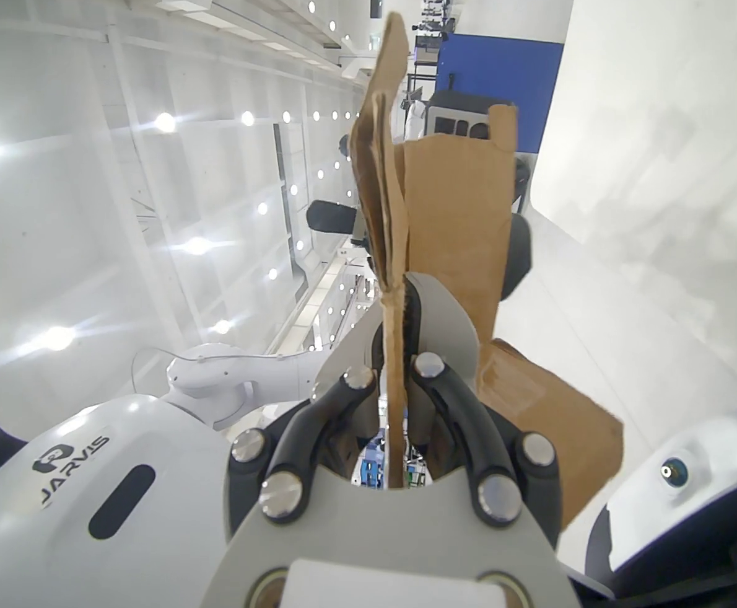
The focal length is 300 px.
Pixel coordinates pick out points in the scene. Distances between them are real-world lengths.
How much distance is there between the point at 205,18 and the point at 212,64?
55.4cm

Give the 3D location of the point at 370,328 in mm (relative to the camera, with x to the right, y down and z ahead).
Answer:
(2, 8, 104)

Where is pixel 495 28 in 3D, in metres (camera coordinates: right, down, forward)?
(1.683, -3.633, 3.557)

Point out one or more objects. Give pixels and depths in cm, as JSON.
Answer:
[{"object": "carton", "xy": [459, 215], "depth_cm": 13.6}]

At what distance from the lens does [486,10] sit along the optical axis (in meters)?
4.05

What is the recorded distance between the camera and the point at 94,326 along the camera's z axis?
327.0 cm

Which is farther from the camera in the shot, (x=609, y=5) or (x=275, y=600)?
(x=609, y=5)

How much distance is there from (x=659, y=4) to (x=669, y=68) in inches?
3.28

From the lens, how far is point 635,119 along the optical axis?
0.28 m

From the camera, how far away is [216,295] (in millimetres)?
4808

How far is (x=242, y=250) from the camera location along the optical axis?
16.953 ft

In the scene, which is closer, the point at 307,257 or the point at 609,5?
the point at 609,5

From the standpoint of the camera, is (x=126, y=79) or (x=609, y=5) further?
(x=126, y=79)

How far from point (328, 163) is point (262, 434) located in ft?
24.65

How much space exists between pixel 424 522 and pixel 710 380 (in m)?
0.95

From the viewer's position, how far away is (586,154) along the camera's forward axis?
1.207 ft

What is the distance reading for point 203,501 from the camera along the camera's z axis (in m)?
0.30

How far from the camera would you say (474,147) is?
13.2 centimetres
